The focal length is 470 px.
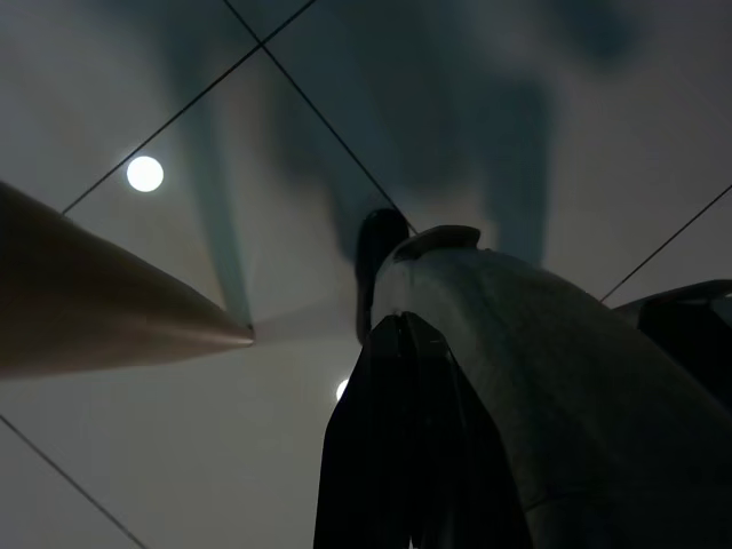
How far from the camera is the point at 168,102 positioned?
54.5 cm

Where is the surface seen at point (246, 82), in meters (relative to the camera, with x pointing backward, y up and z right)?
(-0.547, 0.225, -0.147)

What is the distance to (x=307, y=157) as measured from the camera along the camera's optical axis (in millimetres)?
569

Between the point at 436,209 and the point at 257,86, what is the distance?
262mm

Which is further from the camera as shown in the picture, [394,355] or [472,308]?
[472,308]

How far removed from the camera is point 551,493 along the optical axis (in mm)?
90

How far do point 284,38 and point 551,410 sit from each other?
0.546m

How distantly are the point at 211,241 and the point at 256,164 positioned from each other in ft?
0.368

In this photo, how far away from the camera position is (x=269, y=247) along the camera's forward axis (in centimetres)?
58.5

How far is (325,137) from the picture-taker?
0.565 m

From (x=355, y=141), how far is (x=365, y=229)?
108 millimetres

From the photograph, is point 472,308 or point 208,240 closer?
point 472,308

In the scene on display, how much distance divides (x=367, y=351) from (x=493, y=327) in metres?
0.062

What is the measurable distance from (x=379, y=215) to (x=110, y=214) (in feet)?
1.081

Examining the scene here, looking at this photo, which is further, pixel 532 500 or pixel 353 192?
pixel 353 192

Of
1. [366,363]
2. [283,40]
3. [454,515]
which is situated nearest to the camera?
[454,515]

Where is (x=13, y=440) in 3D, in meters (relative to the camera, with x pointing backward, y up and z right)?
(-0.617, -0.223, -0.477)

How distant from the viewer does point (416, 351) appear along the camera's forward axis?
89mm

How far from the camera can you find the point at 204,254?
581 millimetres

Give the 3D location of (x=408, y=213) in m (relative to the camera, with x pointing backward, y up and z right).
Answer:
(-0.591, 0.076, 0.048)

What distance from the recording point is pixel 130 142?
1.811 ft

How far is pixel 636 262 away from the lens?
2.017ft

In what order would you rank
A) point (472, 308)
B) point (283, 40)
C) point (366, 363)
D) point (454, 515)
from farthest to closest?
point (283, 40), point (472, 308), point (366, 363), point (454, 515)
